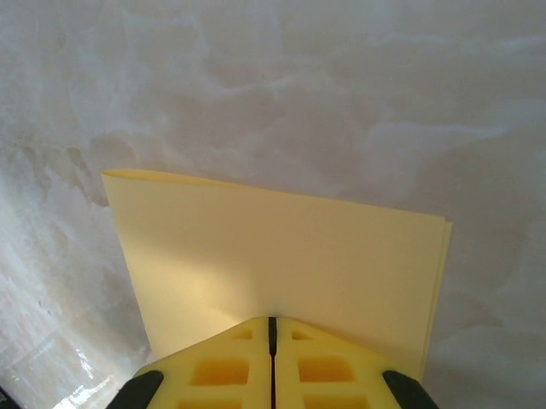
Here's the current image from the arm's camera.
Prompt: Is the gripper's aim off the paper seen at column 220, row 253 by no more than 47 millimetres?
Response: Yes.

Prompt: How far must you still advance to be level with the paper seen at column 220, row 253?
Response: 0.009 metres.

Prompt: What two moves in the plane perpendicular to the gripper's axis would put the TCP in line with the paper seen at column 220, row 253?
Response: Left 0.015 metres, up 0.021 metres.

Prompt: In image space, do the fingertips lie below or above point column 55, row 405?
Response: Above.

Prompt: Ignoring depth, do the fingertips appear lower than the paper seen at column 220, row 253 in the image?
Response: Yes.

